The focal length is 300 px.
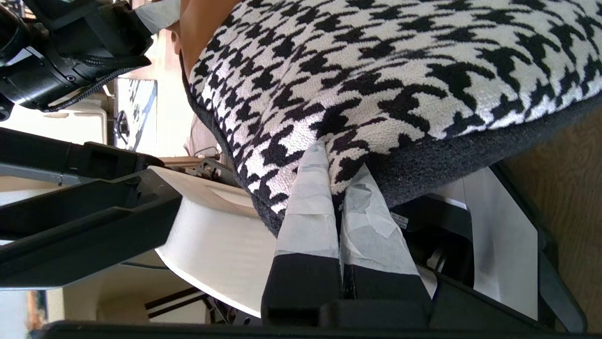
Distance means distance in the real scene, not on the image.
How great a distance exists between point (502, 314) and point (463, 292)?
41 mm

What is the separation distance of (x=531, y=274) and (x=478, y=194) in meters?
0.125

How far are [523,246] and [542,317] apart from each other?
99 millimetres

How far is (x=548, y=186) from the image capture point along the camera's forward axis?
22.18 inches

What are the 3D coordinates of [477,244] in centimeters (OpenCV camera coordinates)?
(26.0, 10.9, 44.4)

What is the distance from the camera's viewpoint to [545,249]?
400 mm

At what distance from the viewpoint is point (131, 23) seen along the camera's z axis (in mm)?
318

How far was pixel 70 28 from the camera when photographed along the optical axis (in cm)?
30.4

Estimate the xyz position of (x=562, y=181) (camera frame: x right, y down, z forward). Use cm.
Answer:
(48.1, 2.1, 55.1)

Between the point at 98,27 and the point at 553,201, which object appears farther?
the point at 553,201

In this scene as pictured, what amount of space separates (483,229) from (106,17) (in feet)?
1.749

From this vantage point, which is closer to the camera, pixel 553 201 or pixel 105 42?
pixel 105 42

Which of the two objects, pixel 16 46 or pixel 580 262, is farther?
pixel 580 262

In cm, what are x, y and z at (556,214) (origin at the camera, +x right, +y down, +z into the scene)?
(47.4, 8.2, 55.6)

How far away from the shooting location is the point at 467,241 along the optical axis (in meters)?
0.458

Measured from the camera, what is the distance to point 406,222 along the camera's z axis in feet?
1.682

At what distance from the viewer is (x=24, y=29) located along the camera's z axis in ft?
1.000

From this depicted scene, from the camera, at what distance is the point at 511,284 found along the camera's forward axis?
423mm

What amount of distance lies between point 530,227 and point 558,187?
9.04 inches

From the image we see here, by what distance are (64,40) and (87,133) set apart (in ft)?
7.557

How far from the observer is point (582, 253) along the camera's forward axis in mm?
535
